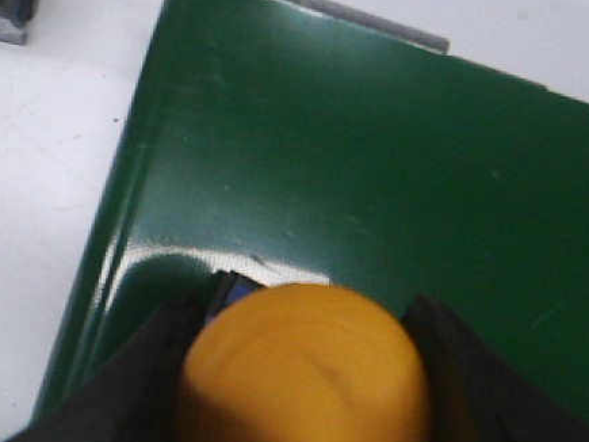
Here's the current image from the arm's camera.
distance camera point (33, 166)
I need it in meters. Round it. Use a full sentence.

As far as I can tell, point (33, 166) is 0.23 metres from the camera.

Compute the depth of point (134, 431) in camera coordinates. I need it in meters. Round it. Use a full sentence.

From the viewpoint of this photo, point (134, 431) is 0.07 metres away.

Is point (123, 359) located more distant from the camera compared to point (165, 293)? Write 1 for yes and 0 for no.

0

